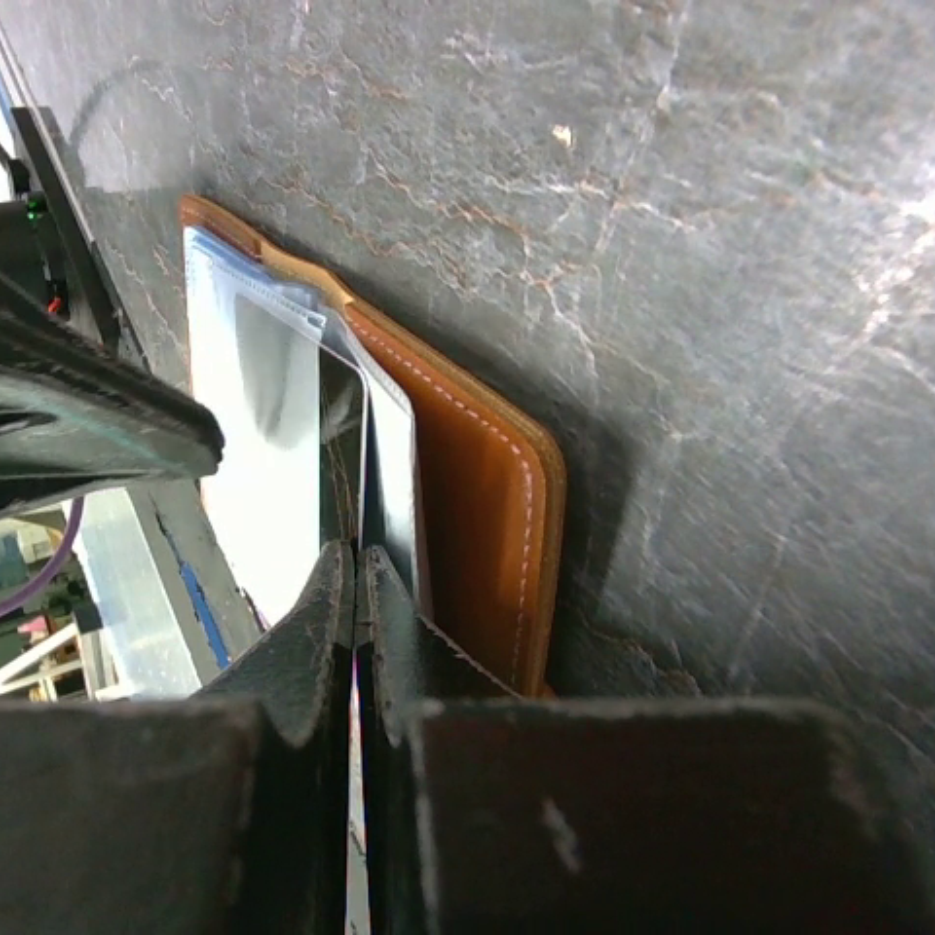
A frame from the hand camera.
Q: Determine how far the end effector tips are from the card holder near [491, 466]. Reply in plain English.
A: Measured from the fingertips, the card holder near [491, 466] is 5 cm away.
